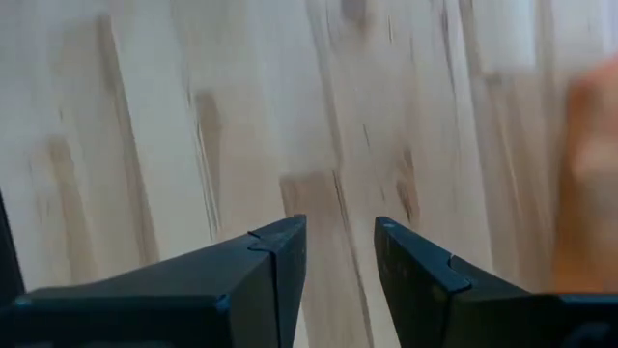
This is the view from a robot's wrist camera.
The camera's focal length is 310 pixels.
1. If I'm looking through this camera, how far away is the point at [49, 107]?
20.0 cm
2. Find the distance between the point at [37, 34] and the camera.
19.7 cm
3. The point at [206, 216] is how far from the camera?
20.8 cm
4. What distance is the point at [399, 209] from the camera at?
21.0 cm
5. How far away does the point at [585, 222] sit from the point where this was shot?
19.1 cm
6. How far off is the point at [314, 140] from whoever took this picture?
20.5 cm
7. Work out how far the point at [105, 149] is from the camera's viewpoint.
20.3 cm
